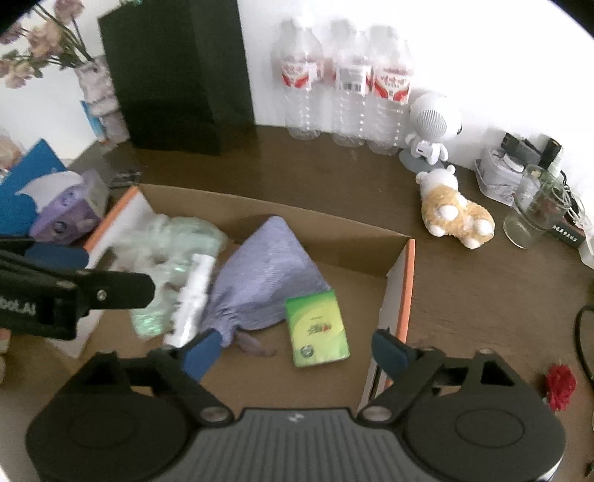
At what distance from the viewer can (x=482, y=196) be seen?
15.06 inches

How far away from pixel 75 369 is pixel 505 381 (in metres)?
0.395

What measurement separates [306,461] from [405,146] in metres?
0.492

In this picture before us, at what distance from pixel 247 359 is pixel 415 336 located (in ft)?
0.567

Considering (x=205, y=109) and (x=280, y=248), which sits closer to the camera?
(x=280, y=248)

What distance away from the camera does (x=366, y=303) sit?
0.284 m

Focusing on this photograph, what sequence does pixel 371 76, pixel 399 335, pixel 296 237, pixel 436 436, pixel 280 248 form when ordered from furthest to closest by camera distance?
pixel 371 76 > pixel 296 237 > pixel 280 248 > pixel 399 335 > pixel 436 436

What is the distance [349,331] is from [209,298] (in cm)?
14.2

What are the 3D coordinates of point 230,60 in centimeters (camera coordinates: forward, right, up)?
(35.2, -11.0, 34.2)

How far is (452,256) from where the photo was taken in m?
0.317

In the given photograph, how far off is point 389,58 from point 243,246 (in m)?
0.343

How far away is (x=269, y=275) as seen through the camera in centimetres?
25.8

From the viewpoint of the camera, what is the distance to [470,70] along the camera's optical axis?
0.930 feet

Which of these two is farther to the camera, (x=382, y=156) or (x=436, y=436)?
(x=382, y=156)

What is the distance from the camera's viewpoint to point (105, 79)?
0.377 metres

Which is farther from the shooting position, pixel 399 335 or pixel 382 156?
pixel 382 156

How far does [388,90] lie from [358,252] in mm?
260

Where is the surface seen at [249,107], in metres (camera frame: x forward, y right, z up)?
(0.468, -0.094, 0.312)

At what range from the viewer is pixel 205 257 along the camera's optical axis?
271 millimetres

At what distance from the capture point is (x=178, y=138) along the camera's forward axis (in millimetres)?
442

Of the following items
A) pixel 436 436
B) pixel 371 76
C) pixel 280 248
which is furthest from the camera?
pixel 371 76

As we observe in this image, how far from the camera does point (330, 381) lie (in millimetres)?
241

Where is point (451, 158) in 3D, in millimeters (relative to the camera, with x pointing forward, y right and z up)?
(428, 287, 204)
